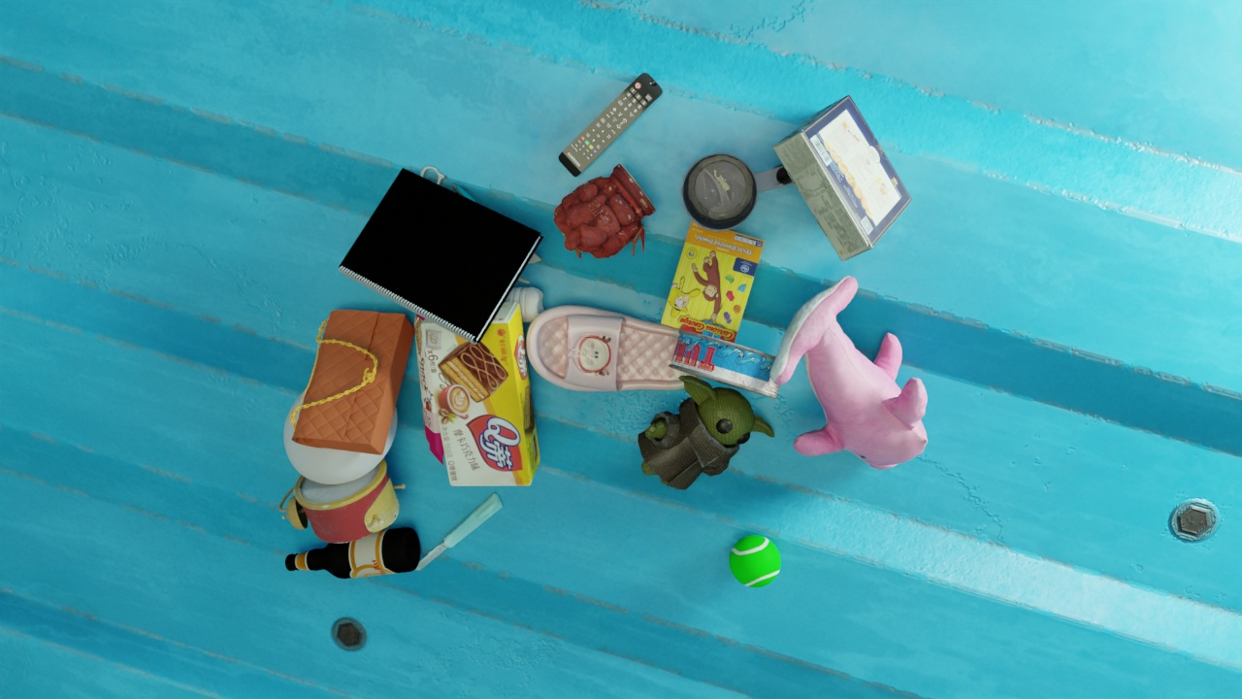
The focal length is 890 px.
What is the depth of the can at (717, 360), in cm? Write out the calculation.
Endpoints: (672, 356), (778, 386)
True span ≈ 12.7 cm
Span in pixels = √((778 - 672)² + (386 - 356)²) = 110 px
Depth = focal length × true span / span in pixels = 890 × 12.7 / 110 = 102.8 cm
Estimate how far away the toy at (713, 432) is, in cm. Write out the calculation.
Endpoints: (642, 471), (746, 398)
True span ≈ 15.4 cm
Span in pixels = √((746 - 642)² + (471 - 398)²) = 127 px
Depth = focal length × true span / span in pixels = 890 × 15.4 / 127 = 107.9 cm
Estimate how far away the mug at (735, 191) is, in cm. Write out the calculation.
Endpoints: (683, 181), (791, 181)
True span ≈ 12.2 cm
Span in pixels = 791 - 683 = 108 px
Depth = focal length × true span / span in pixels = 890 × 12.2 / 108 = 100.5 cm
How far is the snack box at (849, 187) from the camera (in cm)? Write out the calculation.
Endpoints: (808, 120), (880, 238)
True span ≈ 15.1 cm
Span in pixels = √((880 - 808)² + (238 - 120)²) = 138 px
Depth = focal length × true span / span in pixels = 890 × 15.1 / 138 = 97.4 cm
